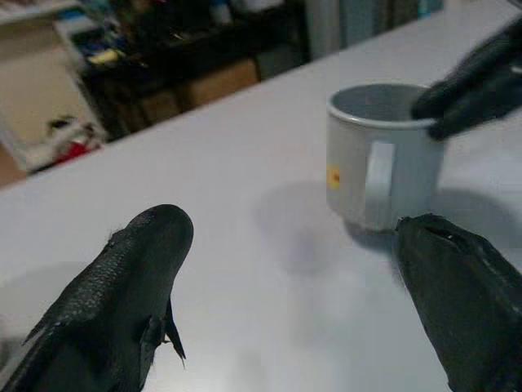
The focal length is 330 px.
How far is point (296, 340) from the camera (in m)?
0.195
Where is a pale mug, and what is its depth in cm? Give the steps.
Pixel: (385, 161)
Endpoints: (328, 157), (442, 157)
Apparent size = 442 - 328 = 114 px
Real size: about 7.0 cm
Distance = focal length * real size / apparent size = 330 * 7.0 / 114 = 20.3 cm
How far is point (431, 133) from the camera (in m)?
0.188
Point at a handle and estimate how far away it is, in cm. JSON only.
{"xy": [378, 188], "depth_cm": 19.0}
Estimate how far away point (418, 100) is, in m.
0.196
